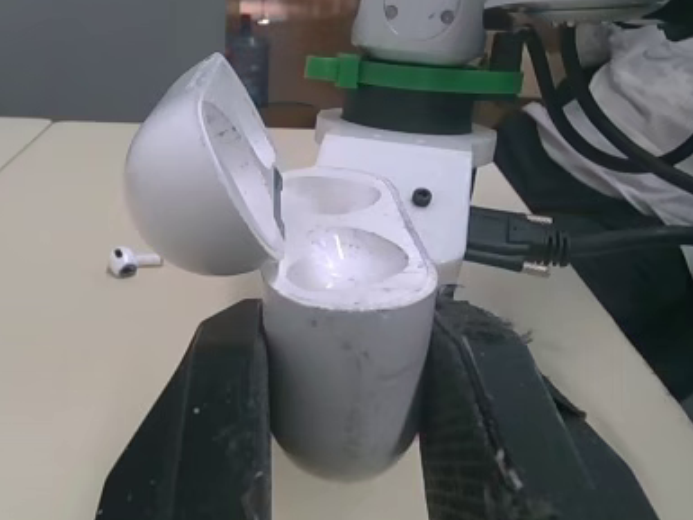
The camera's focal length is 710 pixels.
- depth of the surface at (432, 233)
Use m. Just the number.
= 0.235
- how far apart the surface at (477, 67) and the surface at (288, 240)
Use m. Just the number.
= 0.167
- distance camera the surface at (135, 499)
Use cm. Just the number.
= 6.2
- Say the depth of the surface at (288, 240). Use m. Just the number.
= 0.089
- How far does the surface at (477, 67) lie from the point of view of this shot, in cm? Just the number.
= 23.7
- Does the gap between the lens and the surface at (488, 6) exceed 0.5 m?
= No
